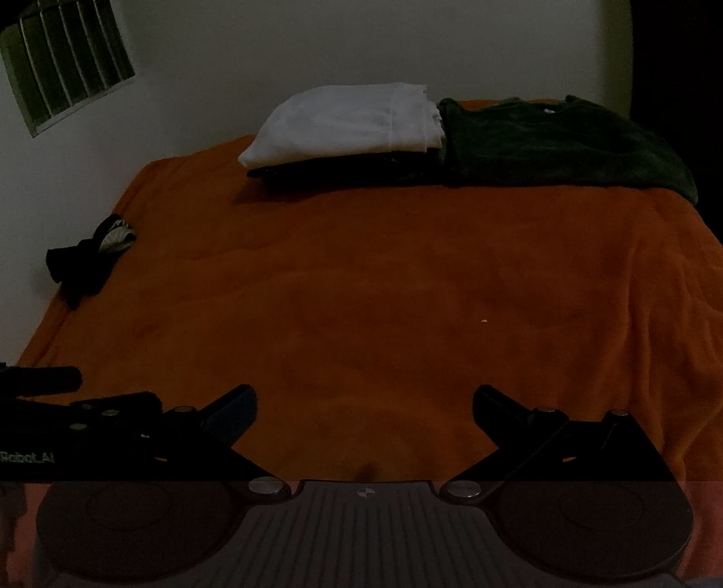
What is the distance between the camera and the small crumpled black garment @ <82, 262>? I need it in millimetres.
561 millimetres
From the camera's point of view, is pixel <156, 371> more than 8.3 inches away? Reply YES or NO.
YES
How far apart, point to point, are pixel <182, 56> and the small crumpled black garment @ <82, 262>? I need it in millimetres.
809 millimetres
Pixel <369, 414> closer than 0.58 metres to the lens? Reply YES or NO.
YES
